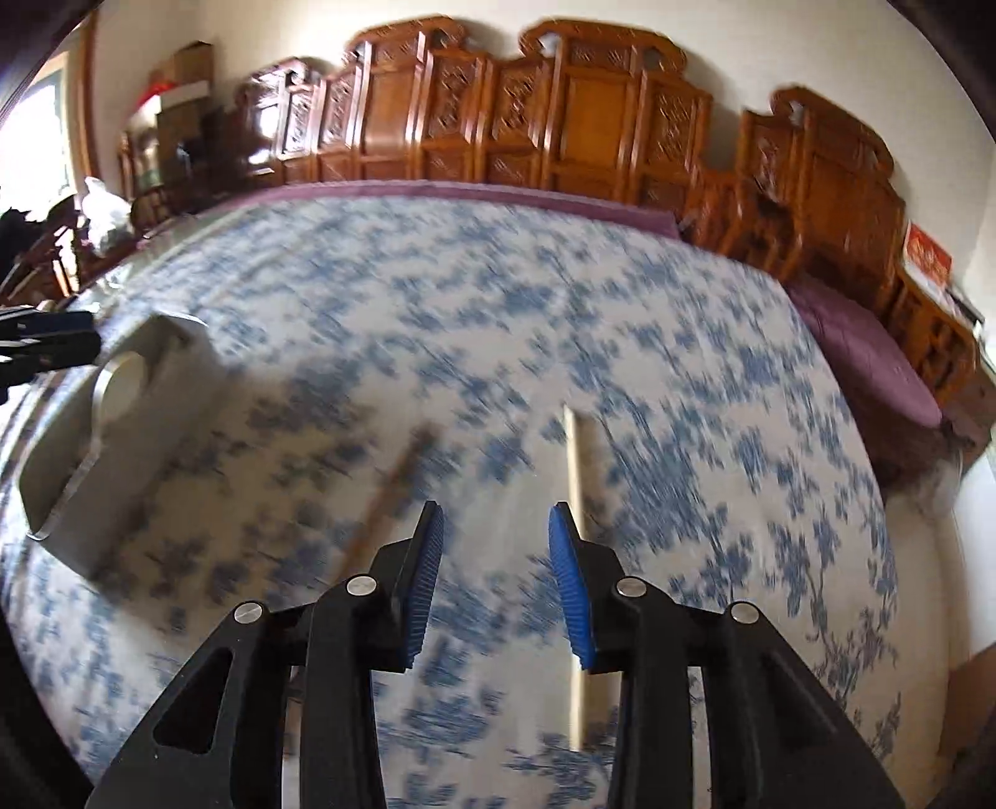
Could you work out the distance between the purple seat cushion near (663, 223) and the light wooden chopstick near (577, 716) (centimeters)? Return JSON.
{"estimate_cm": 108.3}
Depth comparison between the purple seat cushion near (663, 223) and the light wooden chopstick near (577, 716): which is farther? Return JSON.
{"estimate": "purple seat cushion"}
